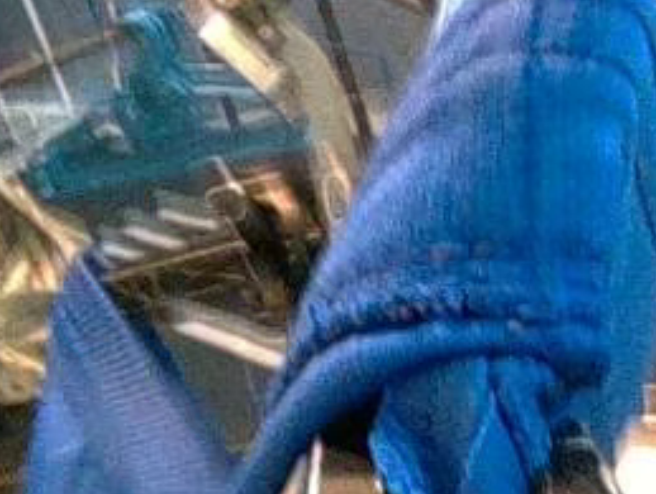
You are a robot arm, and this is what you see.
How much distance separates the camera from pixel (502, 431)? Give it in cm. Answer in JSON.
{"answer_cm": 8.1}
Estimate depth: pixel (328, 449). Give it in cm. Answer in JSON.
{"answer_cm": 8.2}
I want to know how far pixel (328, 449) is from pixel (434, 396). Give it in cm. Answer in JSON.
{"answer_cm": 1.0}
